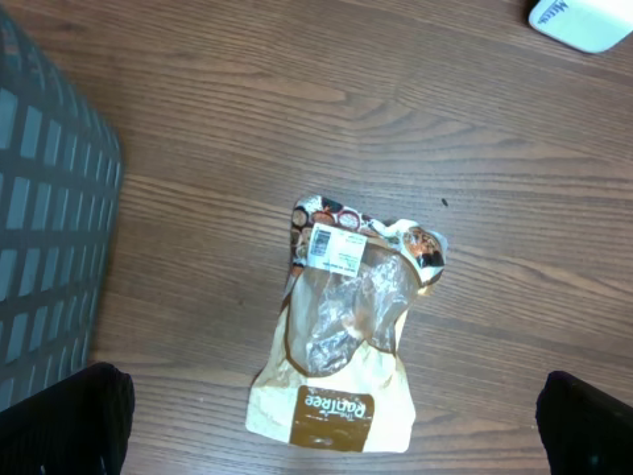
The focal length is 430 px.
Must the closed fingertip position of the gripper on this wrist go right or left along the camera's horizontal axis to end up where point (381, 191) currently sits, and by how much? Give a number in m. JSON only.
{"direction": "right", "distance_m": 0.060}

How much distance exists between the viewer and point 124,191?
39.7cm

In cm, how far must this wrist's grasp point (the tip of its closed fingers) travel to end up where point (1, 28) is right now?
21.0

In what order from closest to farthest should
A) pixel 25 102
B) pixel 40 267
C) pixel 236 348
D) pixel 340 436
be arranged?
pixel 25 102 → pixel 40 267 → pixel 340 436 → pixel 236 348

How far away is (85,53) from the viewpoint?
0.397m

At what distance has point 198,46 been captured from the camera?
403 millimetres

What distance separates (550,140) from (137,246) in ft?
1.357

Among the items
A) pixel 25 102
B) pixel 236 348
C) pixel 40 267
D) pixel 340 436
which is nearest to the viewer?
pixel 25 102

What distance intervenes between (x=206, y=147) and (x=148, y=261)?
0.118m

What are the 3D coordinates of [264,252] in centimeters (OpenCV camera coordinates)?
(-4.8, 1.4, 40.3)

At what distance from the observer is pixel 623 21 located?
37.0 cm

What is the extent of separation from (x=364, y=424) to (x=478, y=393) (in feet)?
0.404

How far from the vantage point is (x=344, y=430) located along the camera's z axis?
375 millimetres

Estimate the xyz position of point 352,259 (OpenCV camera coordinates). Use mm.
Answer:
(32, 19, 374)

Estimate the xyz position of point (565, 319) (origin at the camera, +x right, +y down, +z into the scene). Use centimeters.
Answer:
(25.0, 8.3, 42.0)

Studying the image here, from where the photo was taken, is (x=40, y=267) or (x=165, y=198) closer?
(x=40, y=267)

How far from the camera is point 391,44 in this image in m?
0.413

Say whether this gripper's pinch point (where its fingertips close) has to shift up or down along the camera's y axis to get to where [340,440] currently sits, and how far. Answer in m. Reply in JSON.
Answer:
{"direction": "down", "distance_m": 0.145}

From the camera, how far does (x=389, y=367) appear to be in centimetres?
38.1

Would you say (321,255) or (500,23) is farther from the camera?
(500,23)

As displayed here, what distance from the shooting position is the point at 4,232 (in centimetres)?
21.4

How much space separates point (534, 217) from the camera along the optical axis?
41.9cm

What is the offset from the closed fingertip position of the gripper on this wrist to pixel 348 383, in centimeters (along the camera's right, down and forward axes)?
(2.6, 9.3, 27.8)

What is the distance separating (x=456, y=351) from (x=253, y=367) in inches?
7.73

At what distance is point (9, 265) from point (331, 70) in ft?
1.008

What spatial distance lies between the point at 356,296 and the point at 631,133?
1.098ft

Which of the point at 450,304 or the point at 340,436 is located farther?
the point at 450,304
